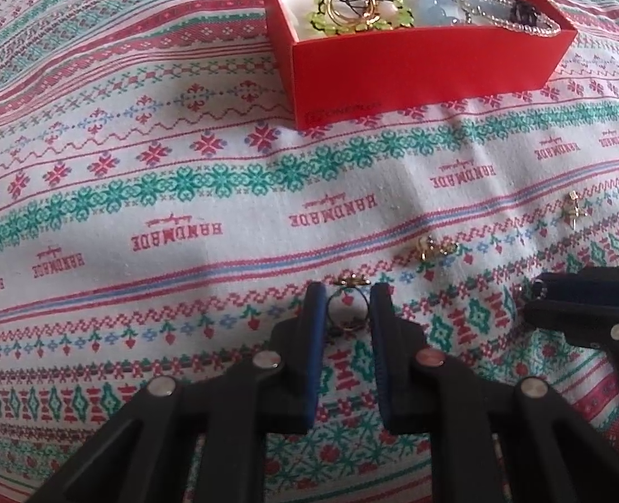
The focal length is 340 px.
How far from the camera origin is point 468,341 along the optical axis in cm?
13.0

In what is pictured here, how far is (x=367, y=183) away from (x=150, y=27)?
7.73 inches

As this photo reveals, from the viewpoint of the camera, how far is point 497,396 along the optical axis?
69 mm

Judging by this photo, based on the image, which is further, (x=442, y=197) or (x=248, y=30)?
(x=248, y=30)

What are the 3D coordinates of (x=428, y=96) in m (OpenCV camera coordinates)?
(0.066, -0.086, 0.169)

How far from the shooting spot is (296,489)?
0.342ft

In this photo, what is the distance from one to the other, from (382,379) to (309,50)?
0.12 metres

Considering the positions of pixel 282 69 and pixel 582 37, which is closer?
pixel 282 69

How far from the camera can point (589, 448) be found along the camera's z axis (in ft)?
0.14

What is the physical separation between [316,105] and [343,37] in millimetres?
42

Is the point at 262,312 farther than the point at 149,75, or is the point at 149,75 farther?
the point at 149,75

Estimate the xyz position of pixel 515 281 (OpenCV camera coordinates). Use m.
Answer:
(0.093, 0.016, 0.136)

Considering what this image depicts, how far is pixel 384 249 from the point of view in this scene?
0.487 ft

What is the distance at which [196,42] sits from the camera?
0.614 feet

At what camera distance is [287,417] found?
0.07 m

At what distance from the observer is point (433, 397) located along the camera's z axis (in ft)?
0.24

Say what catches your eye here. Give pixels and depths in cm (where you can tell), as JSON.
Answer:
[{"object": "gold ring", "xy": [346, 287]}, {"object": "red box", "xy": [432, 78], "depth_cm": 15.4}]

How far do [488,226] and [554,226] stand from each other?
44mm
